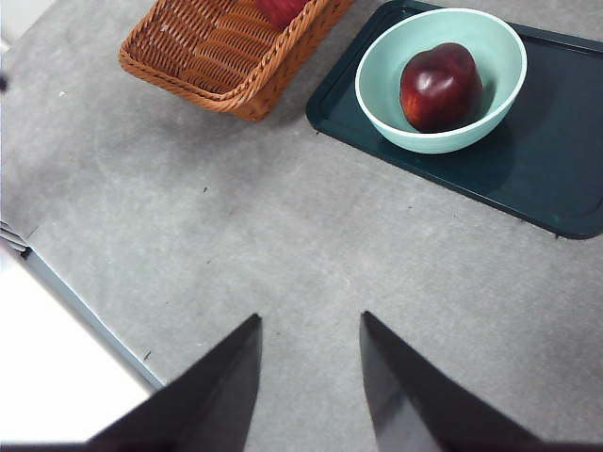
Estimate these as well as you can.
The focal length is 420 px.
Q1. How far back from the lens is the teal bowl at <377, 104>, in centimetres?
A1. 34 cm

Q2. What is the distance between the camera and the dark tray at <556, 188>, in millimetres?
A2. 305 mm

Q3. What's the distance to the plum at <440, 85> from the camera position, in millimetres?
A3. 309 mm

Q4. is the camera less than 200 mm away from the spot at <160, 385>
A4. No

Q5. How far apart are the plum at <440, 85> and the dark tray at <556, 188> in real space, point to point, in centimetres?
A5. 11 cm

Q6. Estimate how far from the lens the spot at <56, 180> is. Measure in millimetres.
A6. 490 mm

